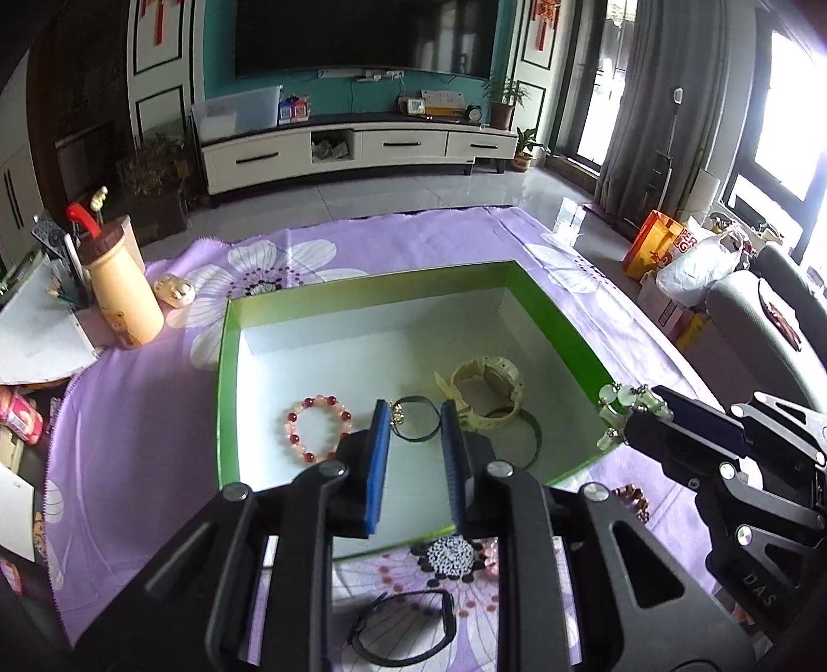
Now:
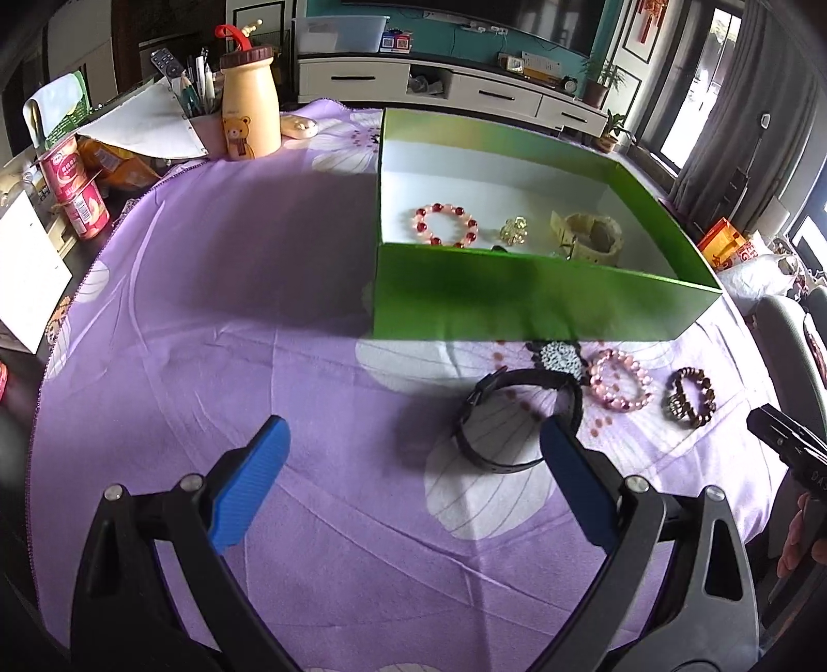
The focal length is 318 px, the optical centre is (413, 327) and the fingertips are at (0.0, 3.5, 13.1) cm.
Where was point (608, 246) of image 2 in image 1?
[507, 393]
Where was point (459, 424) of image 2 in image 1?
[352, 641]
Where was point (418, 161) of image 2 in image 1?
[287, 337]
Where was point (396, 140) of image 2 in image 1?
[253, 327]
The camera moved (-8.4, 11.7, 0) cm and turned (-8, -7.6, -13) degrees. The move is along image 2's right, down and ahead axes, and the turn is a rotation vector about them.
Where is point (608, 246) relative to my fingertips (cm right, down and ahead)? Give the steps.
Match in image 1: (507, 393)
Lens distortion: too large to triangulate
Depth ≈ 25.3 cm
Right of the camera ≈ 18.4 cm
Down from the camera ≈ -7.7 cm
Offset = (right, down, depth) - fingertips = (18.4, -7.7, 25.3) - (0.0, 3.5, 13.1) = (18.4, -11.2, 12.2) cm
Between the fingers? no
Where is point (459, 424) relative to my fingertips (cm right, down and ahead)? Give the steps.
Match in image 1: (352, 641)
Lens distortion: too large to triangulate
Depth ≈ 15.3 cm
Right of the camera ≈ 2.3 cm
Down from the camera ≈ 4.9 cm
Offset = (right, down, depth) - fingertips = (2.3, 4.9, 15.3) - (0.0, 3.5, 13.1) = (2.3, 1.4, 2.2) cm
Between the fingers? no
